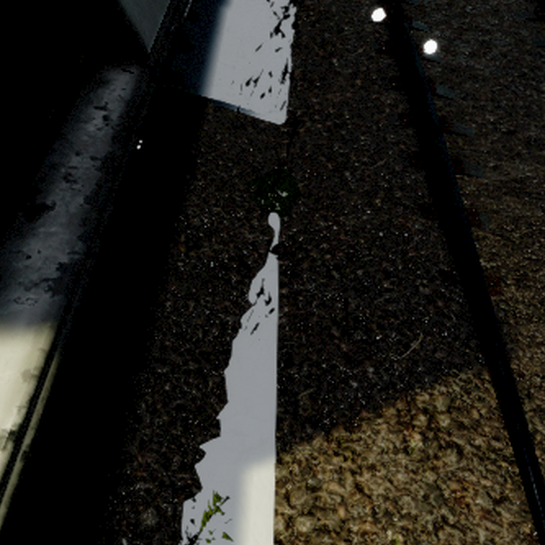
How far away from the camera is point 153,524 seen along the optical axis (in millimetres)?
2334

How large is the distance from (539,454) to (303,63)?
4.32m

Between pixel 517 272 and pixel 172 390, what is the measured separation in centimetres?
252

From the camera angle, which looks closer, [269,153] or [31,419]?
[31,419]

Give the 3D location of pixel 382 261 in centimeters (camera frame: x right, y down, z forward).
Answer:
(71, -6, 370)

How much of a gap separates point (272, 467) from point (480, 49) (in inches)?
216

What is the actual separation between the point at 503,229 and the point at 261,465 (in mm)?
2627

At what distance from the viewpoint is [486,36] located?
662 cm

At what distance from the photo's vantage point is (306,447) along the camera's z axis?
106 inches

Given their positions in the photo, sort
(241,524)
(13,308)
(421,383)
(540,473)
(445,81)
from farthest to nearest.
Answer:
(445,81) → (421,383) → (540,473) → (241,524) → (13,308)

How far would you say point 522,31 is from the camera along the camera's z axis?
6861mm

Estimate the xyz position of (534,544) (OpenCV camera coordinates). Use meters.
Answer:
(1.19, 1.26, 2.49)

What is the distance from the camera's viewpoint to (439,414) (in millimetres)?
2881

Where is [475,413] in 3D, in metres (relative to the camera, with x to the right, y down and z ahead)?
(1.07, 0.78, 2.93)

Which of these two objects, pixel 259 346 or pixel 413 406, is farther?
pixel 259 346

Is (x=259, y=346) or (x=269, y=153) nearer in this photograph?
(x=259, y=346)

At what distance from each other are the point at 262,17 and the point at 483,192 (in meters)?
3.33

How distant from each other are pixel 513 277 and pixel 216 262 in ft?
6.59

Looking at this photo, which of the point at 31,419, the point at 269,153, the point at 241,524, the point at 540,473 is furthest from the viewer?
the point at 269,153

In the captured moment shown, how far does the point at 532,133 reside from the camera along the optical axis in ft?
17.2

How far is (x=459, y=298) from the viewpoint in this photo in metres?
3.54

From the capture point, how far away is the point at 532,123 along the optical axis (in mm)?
5380

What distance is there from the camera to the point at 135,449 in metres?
2.53
